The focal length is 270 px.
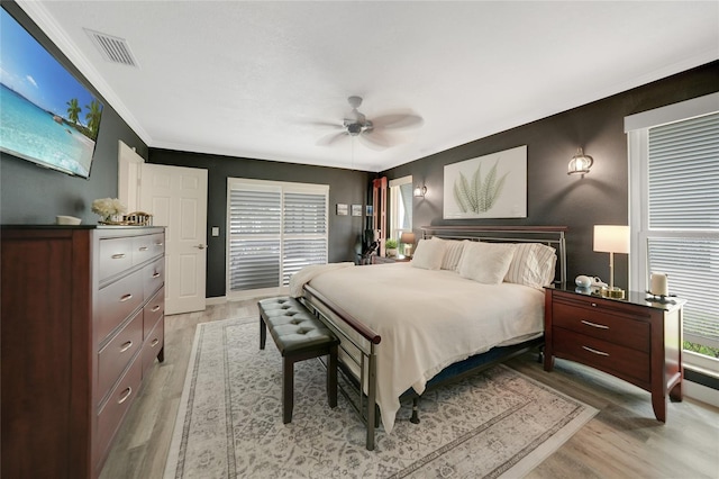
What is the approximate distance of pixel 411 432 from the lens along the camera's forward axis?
1.81 metres

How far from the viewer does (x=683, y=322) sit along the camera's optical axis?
2.32m

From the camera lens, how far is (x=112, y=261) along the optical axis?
1.49 m

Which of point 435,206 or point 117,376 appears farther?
point 435,206

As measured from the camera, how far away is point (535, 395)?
7.32ft

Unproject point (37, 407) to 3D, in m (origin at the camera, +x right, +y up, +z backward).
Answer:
(-1.38, -0.72, -1.17)

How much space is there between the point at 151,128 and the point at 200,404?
361 cm

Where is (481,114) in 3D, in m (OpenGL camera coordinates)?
(1.44, 1.48, -3.23)

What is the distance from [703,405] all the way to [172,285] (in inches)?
235

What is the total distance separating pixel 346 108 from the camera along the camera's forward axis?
304 centimetres

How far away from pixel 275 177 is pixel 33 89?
375cm

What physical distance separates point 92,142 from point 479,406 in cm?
373

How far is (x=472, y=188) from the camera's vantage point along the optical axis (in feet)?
13.0

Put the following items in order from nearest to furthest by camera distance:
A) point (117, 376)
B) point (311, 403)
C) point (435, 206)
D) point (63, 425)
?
point (63, 425)
point (117, 376)
point (311, 403)
point (435, 206)

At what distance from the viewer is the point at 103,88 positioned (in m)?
2.60

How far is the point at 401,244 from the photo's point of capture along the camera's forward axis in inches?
209

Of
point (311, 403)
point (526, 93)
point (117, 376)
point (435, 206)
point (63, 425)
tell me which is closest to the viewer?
point (63, 425)

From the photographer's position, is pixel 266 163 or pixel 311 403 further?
pixel 266 163

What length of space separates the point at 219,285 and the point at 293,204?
2007mm

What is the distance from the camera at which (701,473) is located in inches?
59.4

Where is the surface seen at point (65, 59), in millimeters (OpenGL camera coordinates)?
(-2210, 1356, -2055)

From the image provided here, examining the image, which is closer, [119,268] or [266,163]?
[119,268]

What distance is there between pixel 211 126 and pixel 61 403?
11.0ft
